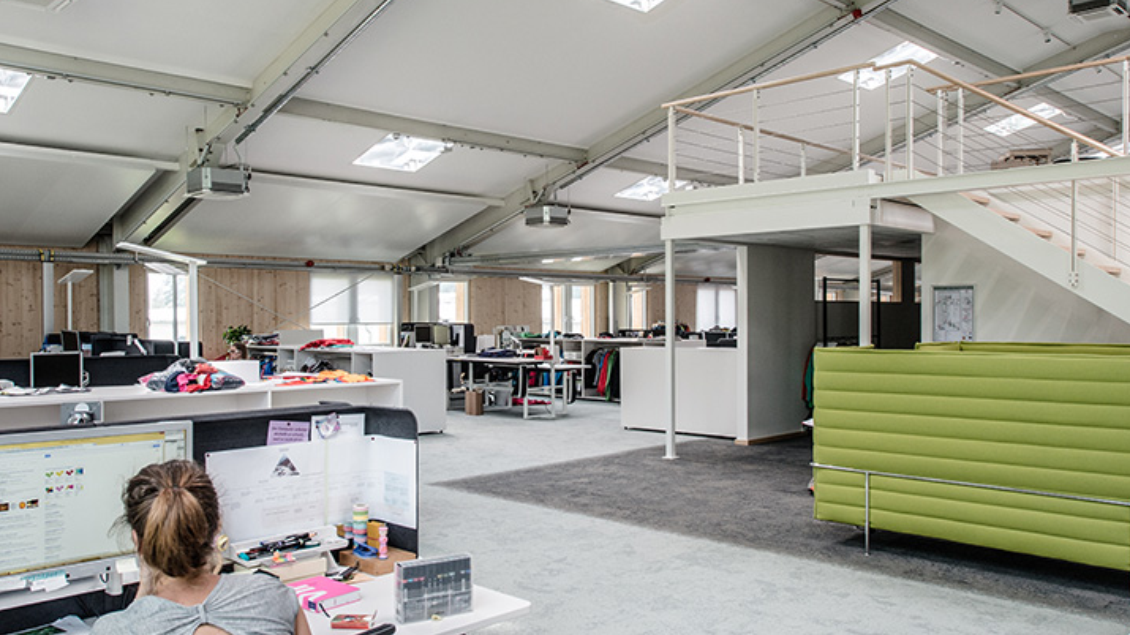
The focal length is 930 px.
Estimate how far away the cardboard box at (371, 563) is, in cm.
300.8
